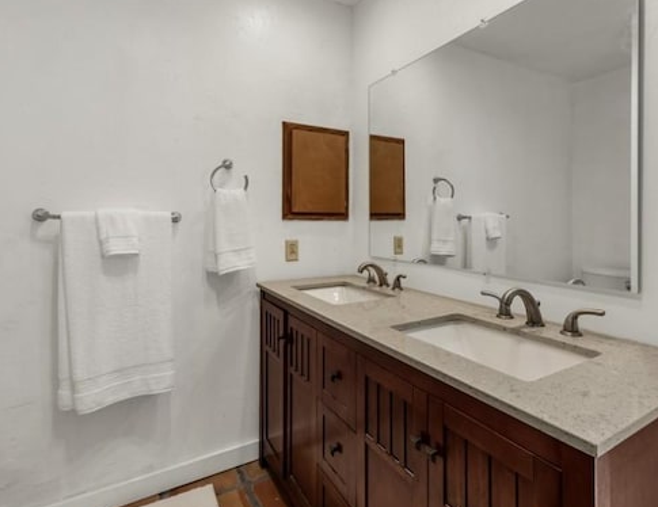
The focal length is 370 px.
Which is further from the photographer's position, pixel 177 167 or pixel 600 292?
pixel 177 167

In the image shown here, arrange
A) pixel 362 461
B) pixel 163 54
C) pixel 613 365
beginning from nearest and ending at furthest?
1. pixel 613 365
2. pixel 362 461
3. pixel 163 54

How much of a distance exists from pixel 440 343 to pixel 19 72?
181cm

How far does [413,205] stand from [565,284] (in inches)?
28.3

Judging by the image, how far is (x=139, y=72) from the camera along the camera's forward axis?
1.50 m

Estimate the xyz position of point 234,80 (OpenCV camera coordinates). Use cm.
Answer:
(-46, -83, 172)

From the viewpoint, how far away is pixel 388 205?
1.88 m

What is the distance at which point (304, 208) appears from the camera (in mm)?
1939

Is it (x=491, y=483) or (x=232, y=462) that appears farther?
(x=232, y=462)

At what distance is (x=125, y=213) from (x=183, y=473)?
4.00 ft

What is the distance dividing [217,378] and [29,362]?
2.51 feet

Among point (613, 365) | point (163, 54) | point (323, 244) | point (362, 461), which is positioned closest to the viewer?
point (613, 365)

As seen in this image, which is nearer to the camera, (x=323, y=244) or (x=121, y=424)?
(x=121, y=424)

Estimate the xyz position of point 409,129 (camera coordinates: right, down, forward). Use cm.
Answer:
(37, -59, 176)

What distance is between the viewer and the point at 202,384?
1.70m

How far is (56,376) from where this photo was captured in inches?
54.2

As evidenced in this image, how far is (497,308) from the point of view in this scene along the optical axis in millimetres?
1364

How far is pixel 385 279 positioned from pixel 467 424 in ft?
3.41

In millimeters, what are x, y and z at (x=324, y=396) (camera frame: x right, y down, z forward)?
(-21, 486, 1247)

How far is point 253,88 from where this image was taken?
178cm

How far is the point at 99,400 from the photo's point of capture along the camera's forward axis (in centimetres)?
135

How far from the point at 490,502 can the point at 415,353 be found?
1.00 ft

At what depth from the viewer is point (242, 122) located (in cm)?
175
